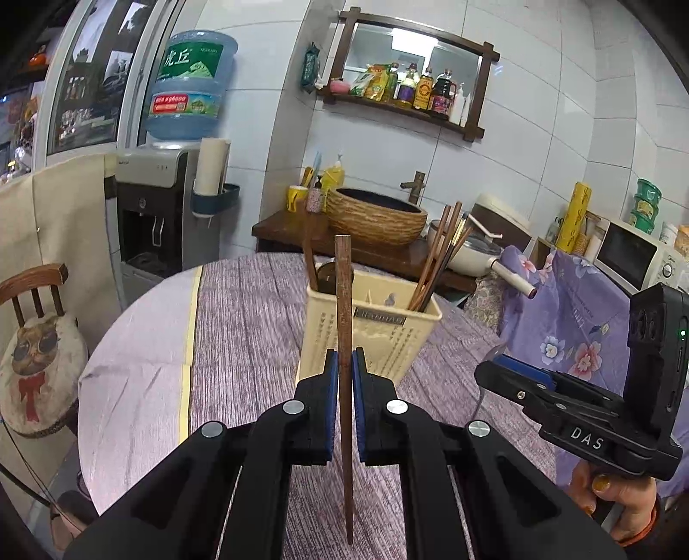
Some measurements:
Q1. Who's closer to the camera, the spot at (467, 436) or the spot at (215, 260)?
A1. spot at (467, 436)

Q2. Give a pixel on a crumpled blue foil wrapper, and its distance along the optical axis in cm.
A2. Can't see any crumpled blue foil wrapper

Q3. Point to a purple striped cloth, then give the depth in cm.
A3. (241, 328), 40.0 cm

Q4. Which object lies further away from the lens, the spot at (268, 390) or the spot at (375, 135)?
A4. spot at (375, 135)

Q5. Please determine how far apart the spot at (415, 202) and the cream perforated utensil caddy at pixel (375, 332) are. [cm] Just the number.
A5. 97.1

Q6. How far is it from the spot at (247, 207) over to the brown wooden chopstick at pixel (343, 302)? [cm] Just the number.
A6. 90.2

